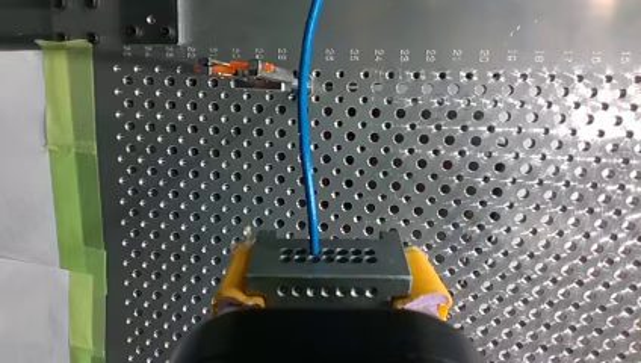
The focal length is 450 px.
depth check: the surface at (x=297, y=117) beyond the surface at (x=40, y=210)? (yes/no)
no
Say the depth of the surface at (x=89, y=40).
About 0.403 metres.
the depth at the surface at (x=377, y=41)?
It's 0.362 metres away.
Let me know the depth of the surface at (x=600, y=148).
The surface at (x=600, y=148) sits about 0.348 metres away.
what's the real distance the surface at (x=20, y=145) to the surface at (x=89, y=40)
0.127 metres
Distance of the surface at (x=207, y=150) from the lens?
The surface at (x=207, y=150) sits about 0.403 metres away.
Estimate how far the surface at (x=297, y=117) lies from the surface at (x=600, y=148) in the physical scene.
Straight line: 0.238 metres.
